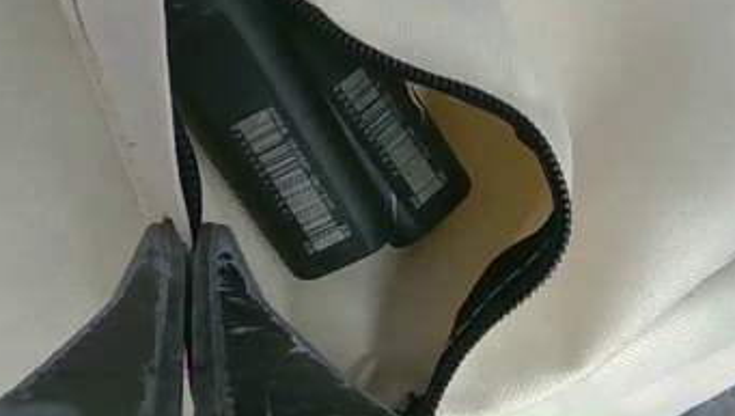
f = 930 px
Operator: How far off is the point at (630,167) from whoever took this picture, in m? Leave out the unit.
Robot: 0.215
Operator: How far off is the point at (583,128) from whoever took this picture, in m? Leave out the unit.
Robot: 0.215
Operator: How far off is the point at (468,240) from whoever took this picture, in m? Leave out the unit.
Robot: 0.203
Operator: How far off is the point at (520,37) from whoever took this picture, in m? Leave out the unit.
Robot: 0.210
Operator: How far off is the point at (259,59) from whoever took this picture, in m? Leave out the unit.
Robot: 0.176
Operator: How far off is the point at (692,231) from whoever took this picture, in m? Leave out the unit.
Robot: 0.216
